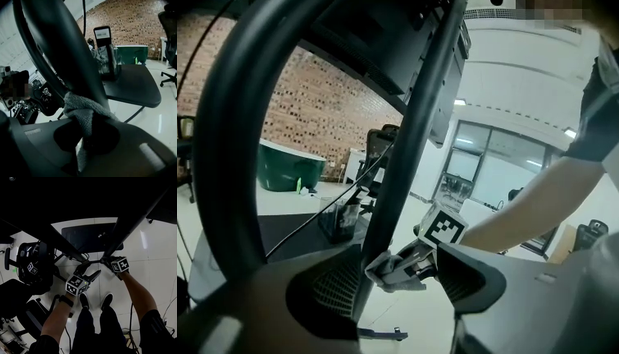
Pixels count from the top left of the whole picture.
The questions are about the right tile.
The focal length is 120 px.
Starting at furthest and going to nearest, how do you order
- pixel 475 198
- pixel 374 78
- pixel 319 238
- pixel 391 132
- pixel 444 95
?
1. pixel 475 198
2. pixel 391 132
3. pixel 444 95
4. pixel 319 238
5. pixel 374 78

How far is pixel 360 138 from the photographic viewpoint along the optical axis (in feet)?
9.404

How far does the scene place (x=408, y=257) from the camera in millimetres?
193

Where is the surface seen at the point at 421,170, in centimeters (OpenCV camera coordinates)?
(69.3, -20.3, 371.0)

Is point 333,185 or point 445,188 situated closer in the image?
point 333,185

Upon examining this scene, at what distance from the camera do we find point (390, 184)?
19.8 centimetres

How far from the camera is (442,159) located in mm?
3434

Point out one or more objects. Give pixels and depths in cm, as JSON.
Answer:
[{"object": "pole", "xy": [413, 141], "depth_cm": 19.3}]

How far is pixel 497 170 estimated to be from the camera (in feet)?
9.254

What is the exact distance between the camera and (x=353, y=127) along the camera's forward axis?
2.633 meters

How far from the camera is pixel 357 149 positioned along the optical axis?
2.919 m

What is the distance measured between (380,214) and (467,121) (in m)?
4.218

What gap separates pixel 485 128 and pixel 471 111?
642 mm

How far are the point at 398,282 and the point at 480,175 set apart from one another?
365.7cm

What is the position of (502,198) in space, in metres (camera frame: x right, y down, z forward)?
(2.754, 0.521, 2.645)

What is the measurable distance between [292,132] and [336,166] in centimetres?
114.7

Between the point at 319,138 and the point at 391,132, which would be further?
the point at 319,138

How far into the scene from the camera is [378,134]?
133.1 cm
